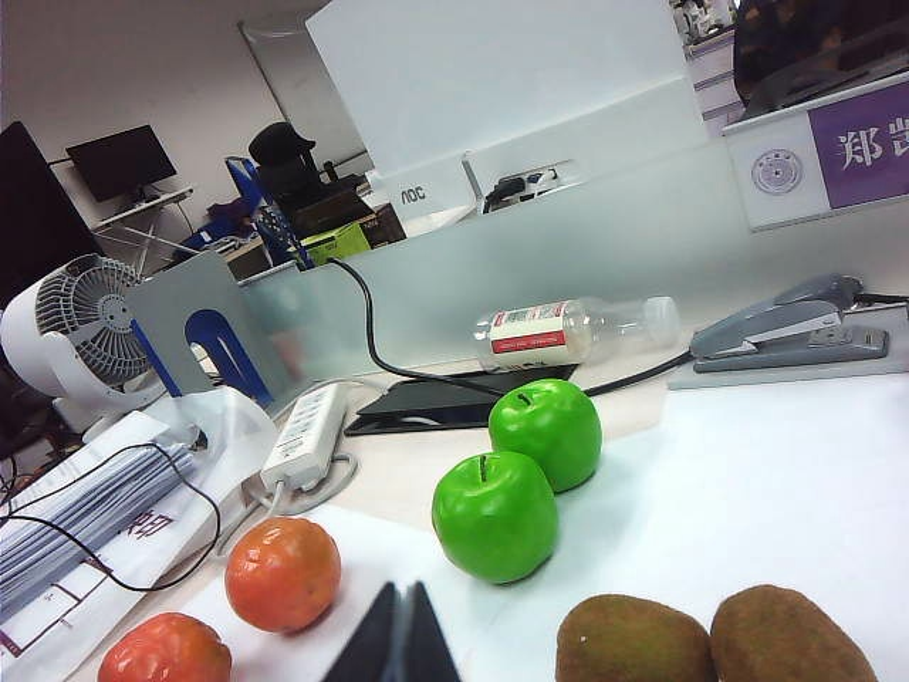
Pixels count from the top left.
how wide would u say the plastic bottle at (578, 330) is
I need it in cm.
6.1 centimetres
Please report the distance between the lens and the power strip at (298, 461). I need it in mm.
629 millimetres
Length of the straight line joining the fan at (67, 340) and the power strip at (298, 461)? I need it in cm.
50.6 centimetres
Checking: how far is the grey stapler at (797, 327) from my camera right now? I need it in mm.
480 millimetres
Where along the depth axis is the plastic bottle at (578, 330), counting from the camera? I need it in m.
0.619 metres
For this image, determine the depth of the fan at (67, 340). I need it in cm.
91.7 centimetres
